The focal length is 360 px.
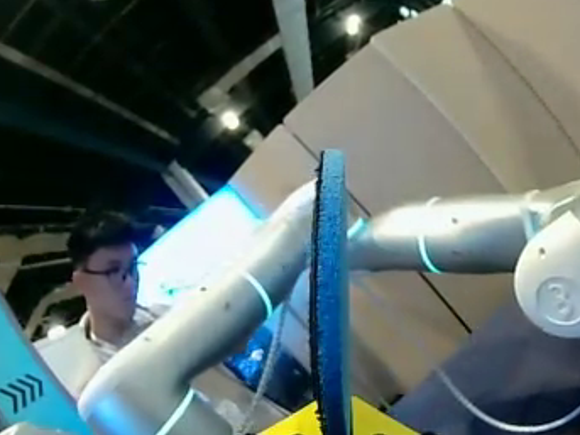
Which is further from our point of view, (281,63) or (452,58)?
(281,63)

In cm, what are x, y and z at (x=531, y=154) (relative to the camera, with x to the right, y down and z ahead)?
(139.1, -42.2, 172.9)

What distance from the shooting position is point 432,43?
5.940ft

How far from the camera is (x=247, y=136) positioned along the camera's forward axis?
6417 millimetres

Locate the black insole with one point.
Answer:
(330,261)

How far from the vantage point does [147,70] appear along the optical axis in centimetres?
440.9

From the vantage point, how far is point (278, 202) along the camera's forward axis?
2.08 meters

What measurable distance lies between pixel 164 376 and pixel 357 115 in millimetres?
1766

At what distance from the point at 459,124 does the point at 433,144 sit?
184 millimetres

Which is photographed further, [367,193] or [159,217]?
[159,217]

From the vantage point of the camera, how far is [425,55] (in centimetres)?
178.3

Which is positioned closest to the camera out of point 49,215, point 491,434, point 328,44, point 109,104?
point 491,434

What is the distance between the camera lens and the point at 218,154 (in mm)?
6545

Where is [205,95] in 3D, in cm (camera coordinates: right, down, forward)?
(-143.9, -204.5, 561.6)

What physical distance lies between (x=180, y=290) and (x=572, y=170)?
8.110ft

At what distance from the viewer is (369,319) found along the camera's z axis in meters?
2.01

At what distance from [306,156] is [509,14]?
1.65 metres

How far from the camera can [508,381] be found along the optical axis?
1.916ft
